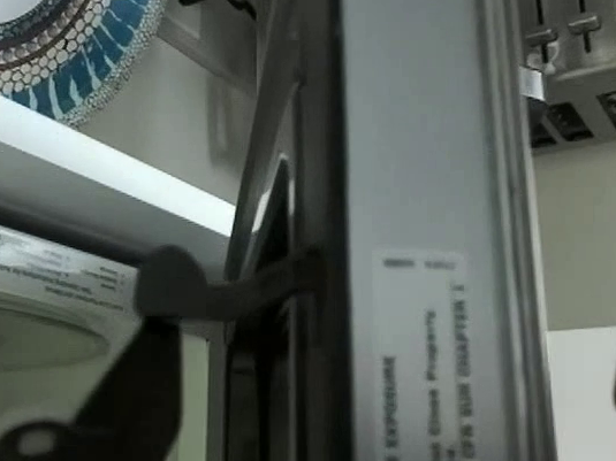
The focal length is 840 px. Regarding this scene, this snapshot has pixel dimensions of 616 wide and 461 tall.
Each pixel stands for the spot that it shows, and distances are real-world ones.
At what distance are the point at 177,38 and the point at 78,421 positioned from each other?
3.138 feet

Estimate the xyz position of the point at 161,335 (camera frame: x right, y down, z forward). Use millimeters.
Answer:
(-25, 18, 143)

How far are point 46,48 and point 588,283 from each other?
0.776 meters

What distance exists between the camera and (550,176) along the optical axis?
122.6cm

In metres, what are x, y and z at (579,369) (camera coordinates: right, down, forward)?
(0.260, 0.135, 0.841)

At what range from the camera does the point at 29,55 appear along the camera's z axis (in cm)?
74.3

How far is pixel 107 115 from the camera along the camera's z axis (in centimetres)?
91.2

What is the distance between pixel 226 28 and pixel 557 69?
1.332 ft

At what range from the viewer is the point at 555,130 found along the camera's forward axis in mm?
1139

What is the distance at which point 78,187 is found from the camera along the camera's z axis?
361 mm

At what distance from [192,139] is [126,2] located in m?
0.256

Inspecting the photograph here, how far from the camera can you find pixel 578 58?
968 mm

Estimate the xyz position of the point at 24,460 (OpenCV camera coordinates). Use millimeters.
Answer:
(-37, 30, 109)

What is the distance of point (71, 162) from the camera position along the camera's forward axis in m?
0.343

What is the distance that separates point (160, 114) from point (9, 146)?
688mm

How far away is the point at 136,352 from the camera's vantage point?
134 millimetres

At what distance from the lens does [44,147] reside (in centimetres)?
33.1

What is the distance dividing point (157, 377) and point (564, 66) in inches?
36.35
